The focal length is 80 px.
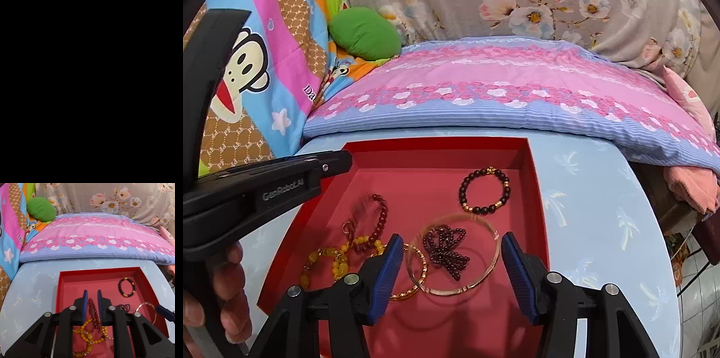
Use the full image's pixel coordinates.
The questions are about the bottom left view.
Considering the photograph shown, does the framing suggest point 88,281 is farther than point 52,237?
No

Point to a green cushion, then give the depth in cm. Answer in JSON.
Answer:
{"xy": [41, 210], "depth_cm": 46.9}

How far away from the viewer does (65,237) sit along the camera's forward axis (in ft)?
1.246

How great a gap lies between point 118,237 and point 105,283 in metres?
0.293

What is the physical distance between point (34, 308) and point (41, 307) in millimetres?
23

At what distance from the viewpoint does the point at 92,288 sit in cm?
22.8

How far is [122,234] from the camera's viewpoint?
0.440 m

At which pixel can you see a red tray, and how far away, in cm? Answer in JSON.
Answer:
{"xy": [60, 290], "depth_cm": 18.6}

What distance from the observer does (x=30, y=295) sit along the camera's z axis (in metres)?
0.206

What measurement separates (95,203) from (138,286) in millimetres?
950

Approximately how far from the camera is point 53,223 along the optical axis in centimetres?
57.0

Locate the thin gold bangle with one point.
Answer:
(147,311)

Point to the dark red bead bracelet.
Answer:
(93, 315)

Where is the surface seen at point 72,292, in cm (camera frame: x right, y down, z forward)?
(-4.1, 6.0, 21.7)

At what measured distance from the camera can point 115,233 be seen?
43.9cm

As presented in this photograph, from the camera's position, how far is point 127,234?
1.476 feet

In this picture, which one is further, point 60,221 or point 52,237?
point 60,221

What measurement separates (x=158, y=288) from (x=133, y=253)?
0.177 m

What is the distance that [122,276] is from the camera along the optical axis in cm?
24.5

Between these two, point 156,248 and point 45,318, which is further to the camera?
point 156,248

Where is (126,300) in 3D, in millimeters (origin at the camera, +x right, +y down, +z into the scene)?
(105, 83, 199)
